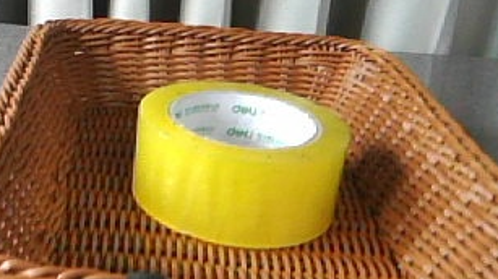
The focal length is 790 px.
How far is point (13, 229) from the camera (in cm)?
35.0
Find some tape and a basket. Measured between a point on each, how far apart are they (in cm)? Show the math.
Tape: pixel (239, 163), depth ≈ 38.1 cm
Basket: pixel (4, 261), depth ≈ 26.8 cm
Gap in the image plane ≈ 9.9 cm
Depth gap = 38.1 − 26.8 = 11.3 cm
Distance = √(gap in the image plane² + depth gap²) = √(9.9² + 11.3²) = 15.0 cm
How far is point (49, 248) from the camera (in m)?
0.385
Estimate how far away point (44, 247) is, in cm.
38.0
